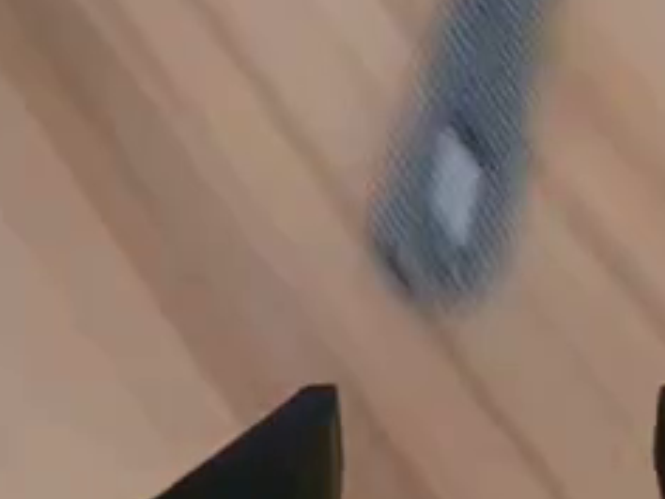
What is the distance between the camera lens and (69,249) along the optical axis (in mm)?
236

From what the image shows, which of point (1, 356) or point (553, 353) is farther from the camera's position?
point (1, 356)

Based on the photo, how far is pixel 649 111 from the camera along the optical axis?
201 millimetres

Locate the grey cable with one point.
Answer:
[474, 85]

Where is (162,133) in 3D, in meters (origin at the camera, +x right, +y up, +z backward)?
(-0.041, 0.028, -0.232)

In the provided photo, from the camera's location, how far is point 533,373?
0.204 meters

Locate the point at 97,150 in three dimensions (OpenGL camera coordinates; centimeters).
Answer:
(-5.8, 2.5, -23.6)

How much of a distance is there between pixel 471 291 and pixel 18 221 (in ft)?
0.384

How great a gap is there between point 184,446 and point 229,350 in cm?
2.6

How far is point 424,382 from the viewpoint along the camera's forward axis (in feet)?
0.692

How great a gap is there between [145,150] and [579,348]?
0.116 metres

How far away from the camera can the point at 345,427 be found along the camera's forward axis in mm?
215

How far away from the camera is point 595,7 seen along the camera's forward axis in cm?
20.6

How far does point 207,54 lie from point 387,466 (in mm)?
109

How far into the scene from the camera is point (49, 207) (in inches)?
9.39

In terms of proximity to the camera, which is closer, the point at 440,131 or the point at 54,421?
the point at 440,131

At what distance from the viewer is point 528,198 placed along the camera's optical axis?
0.207 metres
